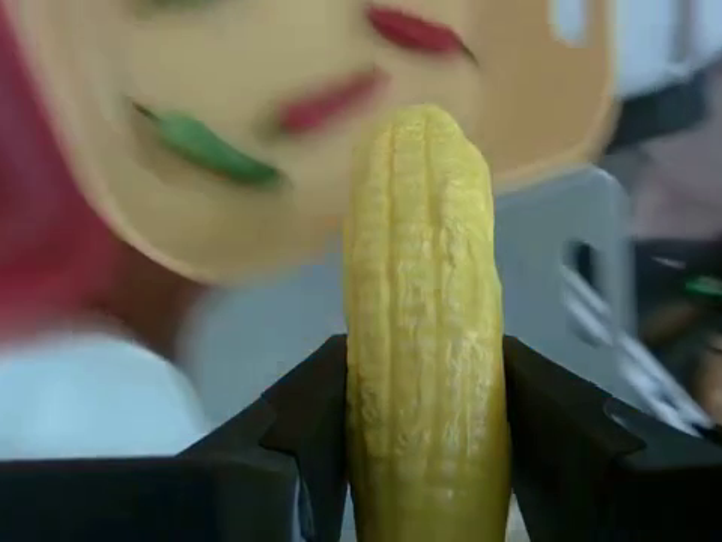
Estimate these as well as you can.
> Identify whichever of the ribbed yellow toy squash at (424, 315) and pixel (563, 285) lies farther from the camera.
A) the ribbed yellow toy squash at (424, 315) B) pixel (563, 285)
B
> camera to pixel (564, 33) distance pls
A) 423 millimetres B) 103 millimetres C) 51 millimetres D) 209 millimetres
D
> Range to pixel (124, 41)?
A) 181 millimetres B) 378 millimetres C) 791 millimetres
A
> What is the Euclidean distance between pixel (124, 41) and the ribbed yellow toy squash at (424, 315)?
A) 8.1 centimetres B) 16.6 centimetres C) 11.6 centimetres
B
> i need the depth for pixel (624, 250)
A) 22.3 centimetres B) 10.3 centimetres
A
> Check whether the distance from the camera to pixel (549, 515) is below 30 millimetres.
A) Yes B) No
B
